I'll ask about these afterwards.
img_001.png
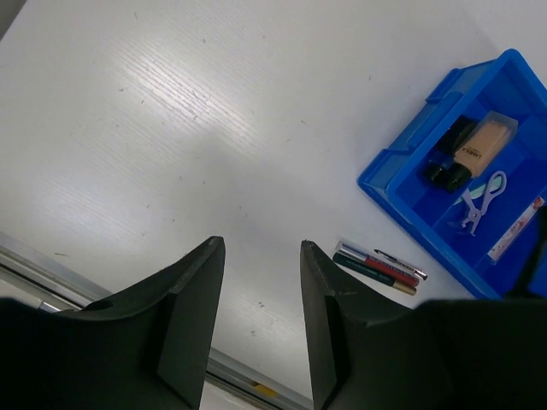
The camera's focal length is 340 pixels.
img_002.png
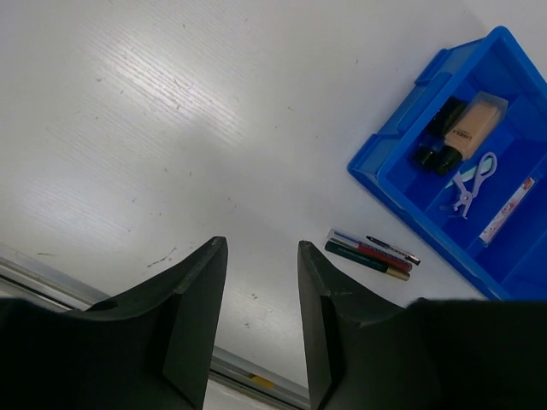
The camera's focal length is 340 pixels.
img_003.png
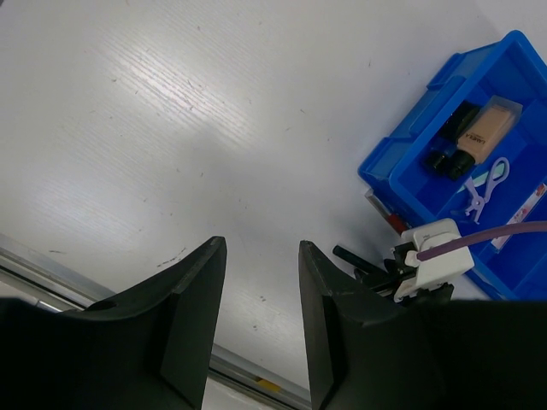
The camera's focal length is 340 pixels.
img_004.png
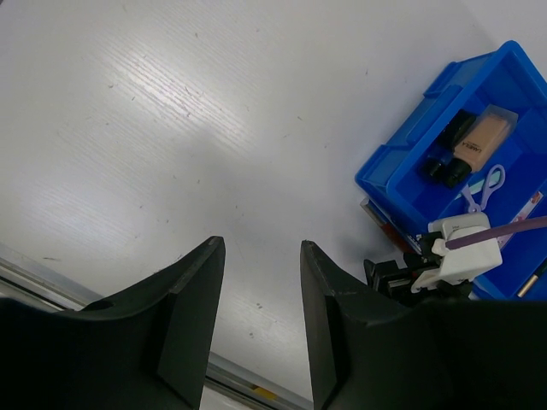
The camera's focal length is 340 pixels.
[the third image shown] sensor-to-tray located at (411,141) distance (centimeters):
34.7
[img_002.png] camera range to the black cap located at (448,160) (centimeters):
36.6
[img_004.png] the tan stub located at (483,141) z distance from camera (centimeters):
35.6
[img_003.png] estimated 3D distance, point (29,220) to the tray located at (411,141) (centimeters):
41.2
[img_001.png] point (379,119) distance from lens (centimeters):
41.0
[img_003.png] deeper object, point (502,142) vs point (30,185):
point (502,142)
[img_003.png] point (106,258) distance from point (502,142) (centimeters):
51.6
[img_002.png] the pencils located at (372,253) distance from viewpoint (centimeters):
44.0
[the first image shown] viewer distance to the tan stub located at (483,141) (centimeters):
36.4
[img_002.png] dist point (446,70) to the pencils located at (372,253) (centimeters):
23.1
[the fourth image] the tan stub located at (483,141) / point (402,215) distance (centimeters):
11.7
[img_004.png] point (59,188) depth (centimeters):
34.8
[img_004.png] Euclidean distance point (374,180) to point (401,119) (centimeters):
9.9
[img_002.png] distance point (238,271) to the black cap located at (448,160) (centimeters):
27.4
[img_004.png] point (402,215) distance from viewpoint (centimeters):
36.0
